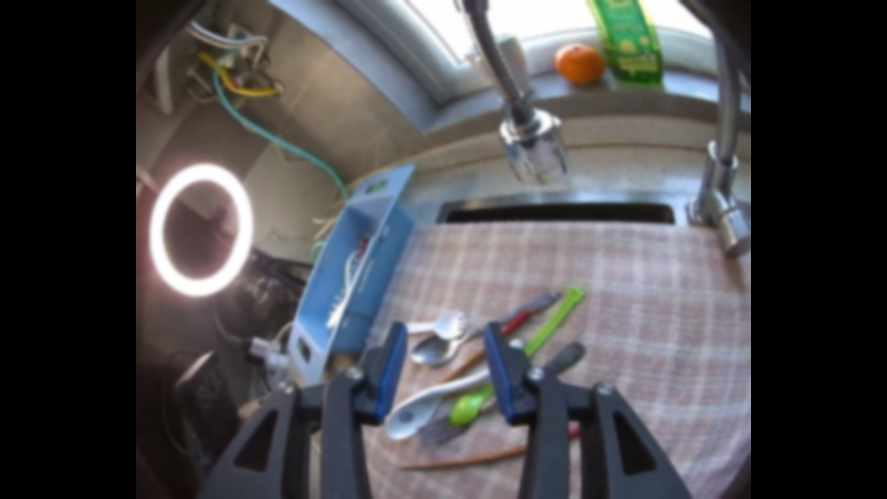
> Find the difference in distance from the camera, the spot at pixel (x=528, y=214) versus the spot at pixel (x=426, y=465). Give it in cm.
11.5
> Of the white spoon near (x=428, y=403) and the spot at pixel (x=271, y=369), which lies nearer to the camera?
white spoon near (x=428, y=403)
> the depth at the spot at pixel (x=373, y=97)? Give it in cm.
32.6
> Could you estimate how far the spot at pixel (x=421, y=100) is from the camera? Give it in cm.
38.6
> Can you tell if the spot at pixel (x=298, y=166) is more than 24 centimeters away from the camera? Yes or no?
yes
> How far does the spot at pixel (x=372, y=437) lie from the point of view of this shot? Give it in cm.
23.9
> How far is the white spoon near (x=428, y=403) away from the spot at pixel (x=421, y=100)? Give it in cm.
50.2
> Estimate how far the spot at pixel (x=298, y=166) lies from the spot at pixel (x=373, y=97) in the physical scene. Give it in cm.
33.7
